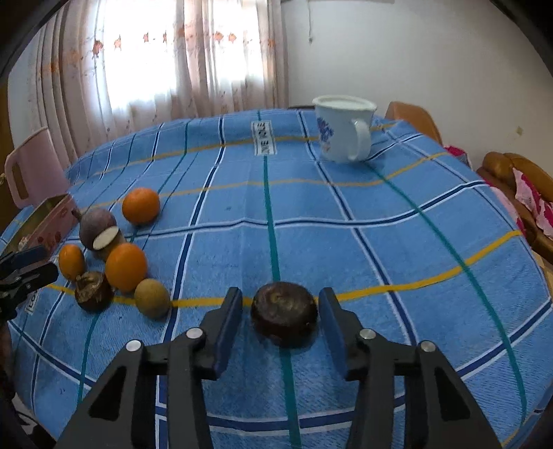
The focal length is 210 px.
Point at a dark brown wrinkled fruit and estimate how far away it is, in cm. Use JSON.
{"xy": [283, 307], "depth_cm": 10.6}
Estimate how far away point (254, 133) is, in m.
0.359
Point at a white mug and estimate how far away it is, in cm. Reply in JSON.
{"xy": [344, 117], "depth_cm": 24.9}
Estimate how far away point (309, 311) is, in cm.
10.7
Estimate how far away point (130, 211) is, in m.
0.189
